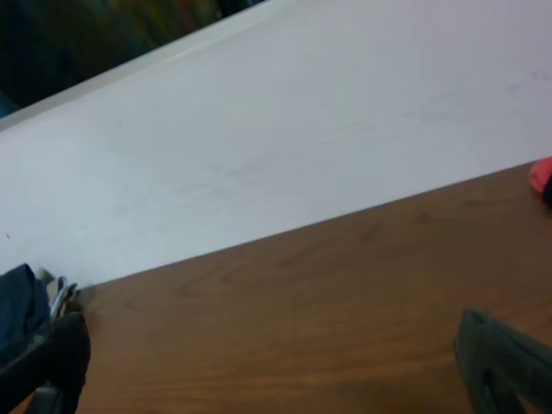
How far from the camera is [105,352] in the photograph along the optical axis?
0.574 metres

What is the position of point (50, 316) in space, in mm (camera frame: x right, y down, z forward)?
(-399, 194, 647)

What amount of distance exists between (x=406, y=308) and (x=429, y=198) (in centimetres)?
25.5

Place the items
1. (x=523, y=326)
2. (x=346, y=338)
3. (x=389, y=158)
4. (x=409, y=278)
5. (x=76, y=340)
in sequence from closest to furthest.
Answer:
(x=76, y=340) → (x=523, y=326) → (x=346, y=338) → (x=409, y=278) → (x=389, y=158)

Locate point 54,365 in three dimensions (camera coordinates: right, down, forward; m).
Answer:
(-0.050, 0.036, 0.083)

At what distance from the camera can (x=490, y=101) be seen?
22.42 inches

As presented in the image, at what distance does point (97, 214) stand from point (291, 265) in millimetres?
396

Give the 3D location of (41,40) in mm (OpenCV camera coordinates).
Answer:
(-430, -305, 669)

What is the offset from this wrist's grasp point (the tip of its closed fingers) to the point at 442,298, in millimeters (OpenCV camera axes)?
(194, 71, 338)

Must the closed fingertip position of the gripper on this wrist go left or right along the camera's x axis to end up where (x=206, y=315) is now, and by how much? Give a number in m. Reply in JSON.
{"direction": "left", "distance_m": 0.104}

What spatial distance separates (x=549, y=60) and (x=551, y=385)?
2.098 feet

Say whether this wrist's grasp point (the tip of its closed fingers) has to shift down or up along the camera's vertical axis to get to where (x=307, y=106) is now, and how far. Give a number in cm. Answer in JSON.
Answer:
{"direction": "up", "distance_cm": 19.4}

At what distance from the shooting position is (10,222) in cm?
74.2

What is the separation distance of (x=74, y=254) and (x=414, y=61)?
73.0 cm

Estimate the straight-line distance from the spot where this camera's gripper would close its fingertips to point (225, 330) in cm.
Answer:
45.2

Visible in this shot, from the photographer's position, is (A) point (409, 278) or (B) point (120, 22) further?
(B) point (120, 22)

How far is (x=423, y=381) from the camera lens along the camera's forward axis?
354mm

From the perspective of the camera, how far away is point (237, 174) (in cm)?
65.3

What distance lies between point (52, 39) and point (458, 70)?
69.6 cm

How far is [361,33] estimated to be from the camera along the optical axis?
0.543 metres

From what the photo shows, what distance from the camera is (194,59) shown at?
22.72 inches

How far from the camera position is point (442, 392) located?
1.110ft

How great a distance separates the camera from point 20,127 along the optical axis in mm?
650

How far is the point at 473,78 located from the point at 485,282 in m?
0.310

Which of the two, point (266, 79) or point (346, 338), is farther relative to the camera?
point (266, 79)

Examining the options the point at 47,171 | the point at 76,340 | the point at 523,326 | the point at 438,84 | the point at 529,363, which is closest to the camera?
the point at 529,363

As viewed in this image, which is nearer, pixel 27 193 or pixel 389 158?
pixel 389 158
